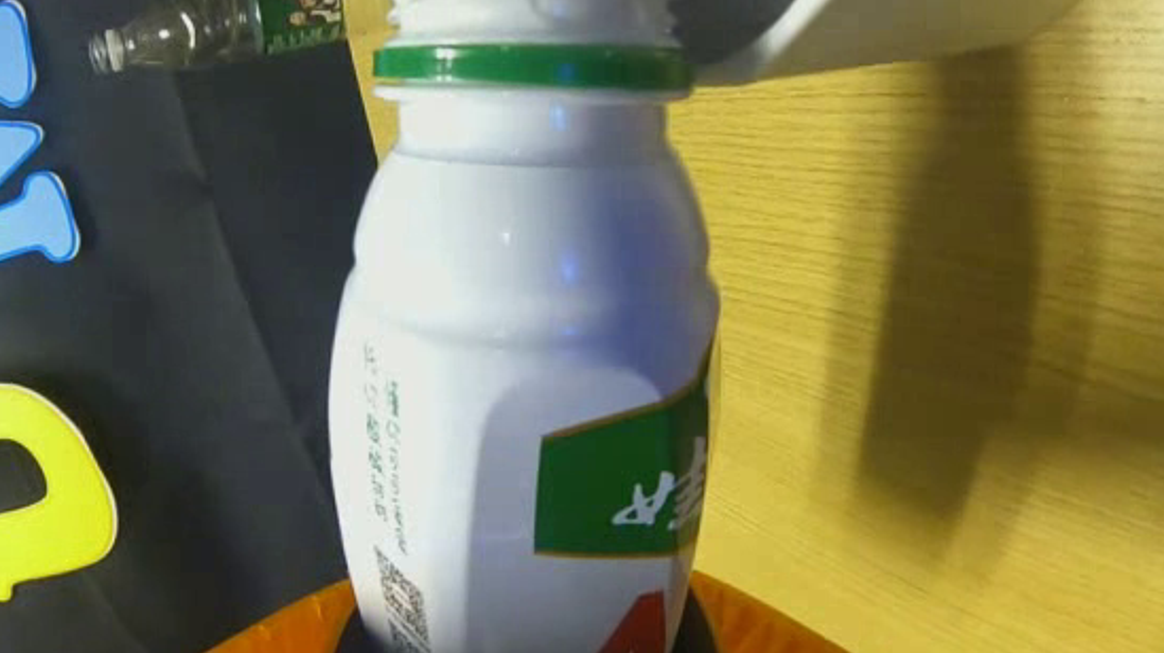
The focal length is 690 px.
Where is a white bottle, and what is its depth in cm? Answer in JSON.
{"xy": [520, 369], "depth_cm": 7.6}
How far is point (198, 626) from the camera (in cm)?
72.9
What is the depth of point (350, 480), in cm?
9.3
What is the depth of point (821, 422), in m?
0.27
